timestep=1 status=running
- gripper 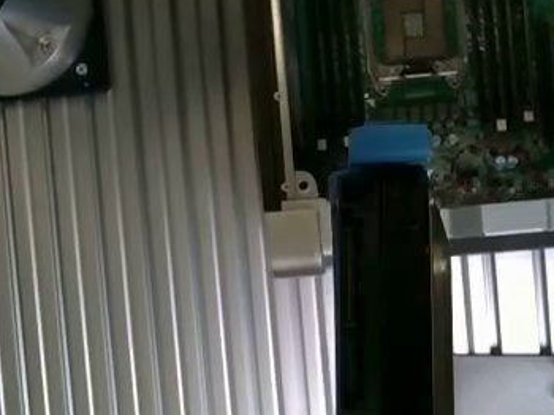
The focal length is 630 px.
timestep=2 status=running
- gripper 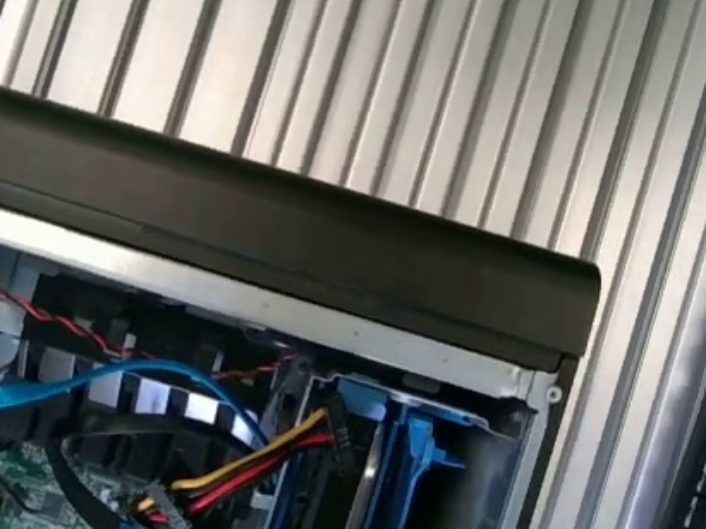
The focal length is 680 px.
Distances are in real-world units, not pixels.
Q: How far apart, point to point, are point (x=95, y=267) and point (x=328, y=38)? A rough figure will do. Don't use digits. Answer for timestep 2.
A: Two hundred thirty-five millimetres
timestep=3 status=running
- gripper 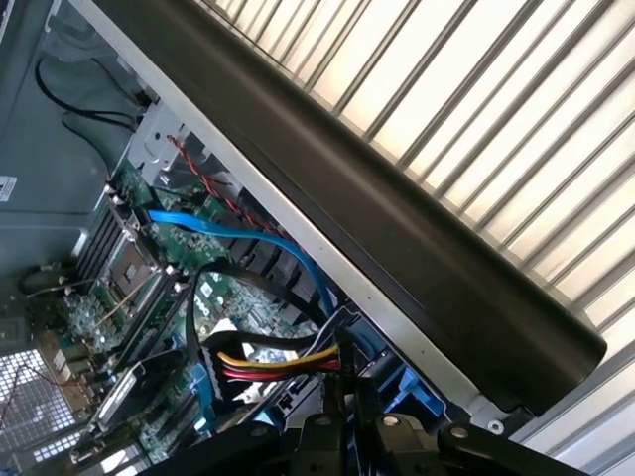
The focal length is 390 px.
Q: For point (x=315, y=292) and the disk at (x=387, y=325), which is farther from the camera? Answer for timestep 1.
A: Point (x=315, y=292)
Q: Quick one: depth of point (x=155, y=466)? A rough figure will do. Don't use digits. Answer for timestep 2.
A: Two hundred sixty-seven millimetres
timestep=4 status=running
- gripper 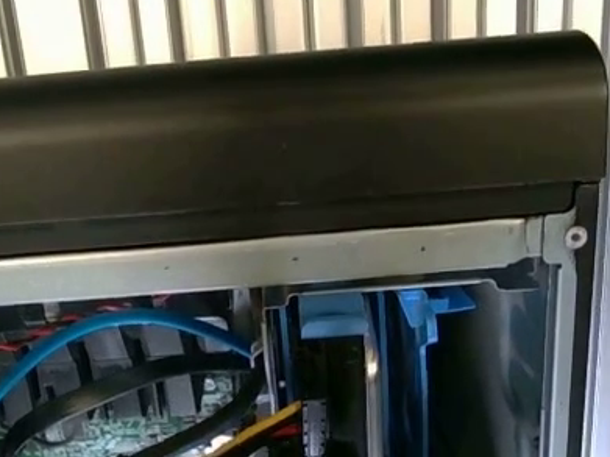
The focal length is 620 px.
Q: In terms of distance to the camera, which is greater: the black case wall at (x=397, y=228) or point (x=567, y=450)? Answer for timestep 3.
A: Point (x=567, y=450)
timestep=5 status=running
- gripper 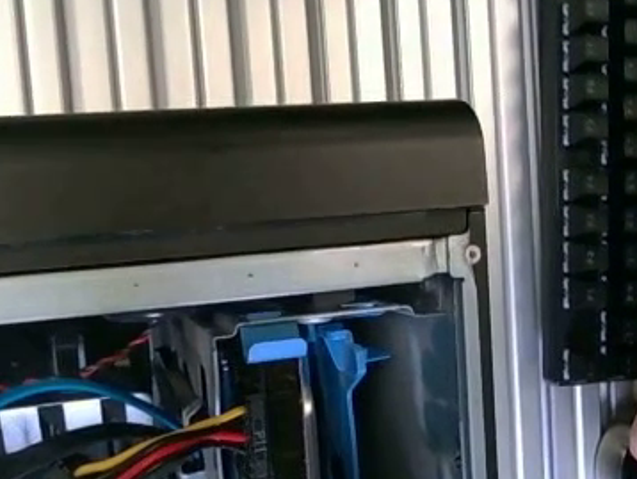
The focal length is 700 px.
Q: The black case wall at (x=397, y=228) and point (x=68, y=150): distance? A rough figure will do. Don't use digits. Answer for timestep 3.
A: Three hundred eighty-six millimetres
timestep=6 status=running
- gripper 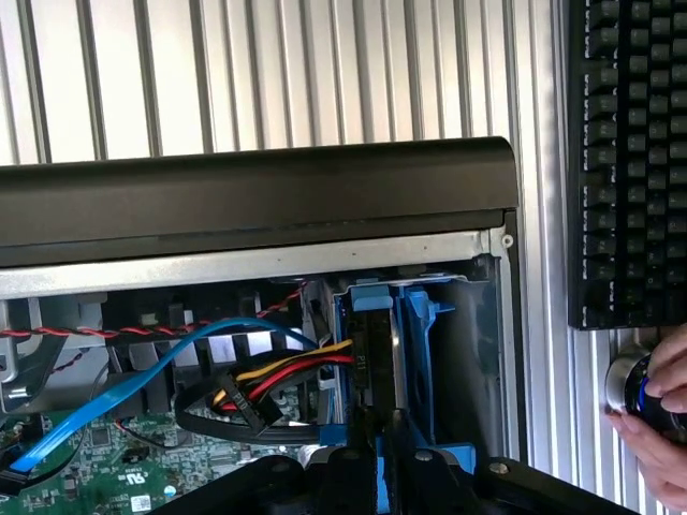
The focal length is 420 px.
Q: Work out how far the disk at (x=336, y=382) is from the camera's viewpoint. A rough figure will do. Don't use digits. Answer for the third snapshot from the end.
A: One hundred sixty-one millimetres
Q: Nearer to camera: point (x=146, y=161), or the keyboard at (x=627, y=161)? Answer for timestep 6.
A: Point (x=146, y=161)
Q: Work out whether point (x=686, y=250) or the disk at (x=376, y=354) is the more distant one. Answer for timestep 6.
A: Point (x=686, y=250)
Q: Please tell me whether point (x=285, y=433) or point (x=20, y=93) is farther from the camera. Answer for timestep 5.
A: Point (x=20, y=93)
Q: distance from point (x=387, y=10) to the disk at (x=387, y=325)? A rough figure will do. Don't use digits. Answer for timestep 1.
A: Four hundred thirteen millimetres
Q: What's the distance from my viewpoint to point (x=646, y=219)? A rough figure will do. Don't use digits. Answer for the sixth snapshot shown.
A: Three hundred twenty-one millimetres
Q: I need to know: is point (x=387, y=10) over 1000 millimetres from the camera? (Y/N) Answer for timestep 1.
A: N
